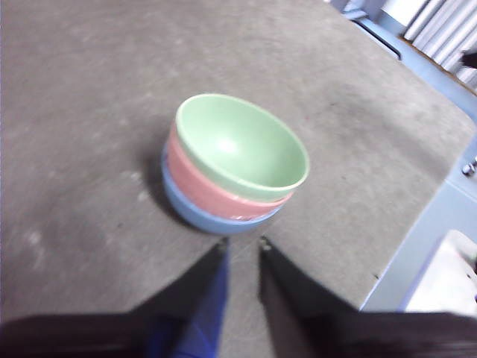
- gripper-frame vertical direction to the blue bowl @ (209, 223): down
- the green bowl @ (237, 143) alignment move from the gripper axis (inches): 0.4 to the left; 1.5 down
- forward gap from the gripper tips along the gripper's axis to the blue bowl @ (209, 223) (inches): 7.2
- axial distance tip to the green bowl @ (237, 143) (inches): 12.3
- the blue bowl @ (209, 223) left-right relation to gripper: left
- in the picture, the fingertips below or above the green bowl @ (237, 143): below
